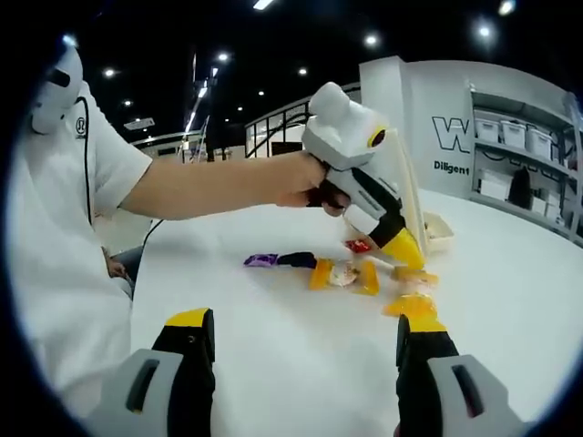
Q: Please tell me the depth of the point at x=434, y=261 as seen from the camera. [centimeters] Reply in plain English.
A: Relative to the camera, the point at x=434, y=261 sits at a depth of 22.7 cm.
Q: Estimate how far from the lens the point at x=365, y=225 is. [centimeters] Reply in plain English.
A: In this image, the depth of the point at x=365, y=225 is roughly 17.2 cm.
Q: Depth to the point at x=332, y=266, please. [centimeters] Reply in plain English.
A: The camera depth at the point at x=332, y=266 is 20.7 cm.
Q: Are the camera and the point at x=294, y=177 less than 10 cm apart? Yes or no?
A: No
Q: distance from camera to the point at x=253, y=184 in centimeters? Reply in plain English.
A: Seen from the camera, the point at x=253, y=184 lies at a depth of 22.1 cm.
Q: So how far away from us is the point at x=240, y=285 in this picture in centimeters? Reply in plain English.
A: From the lens, the point at x=240, y=285 is about 20.0 cm away.
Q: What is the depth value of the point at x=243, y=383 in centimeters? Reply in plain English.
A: In this image, the depth of the point at x=243, y=383 is roughly 9.2 cm.
